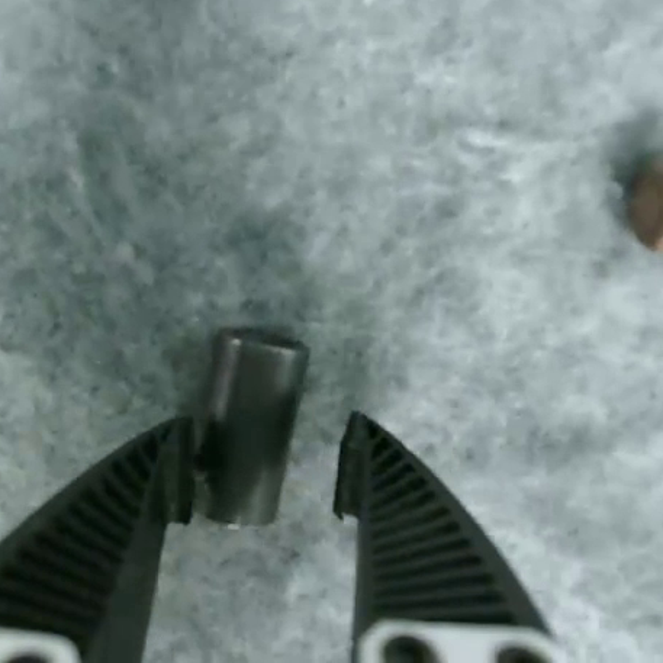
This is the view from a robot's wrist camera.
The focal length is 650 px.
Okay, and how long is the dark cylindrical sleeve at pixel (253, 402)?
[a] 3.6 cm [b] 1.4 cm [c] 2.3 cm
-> [a] 3.6 cm
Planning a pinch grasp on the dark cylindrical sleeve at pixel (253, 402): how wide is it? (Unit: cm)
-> 1.7 cm
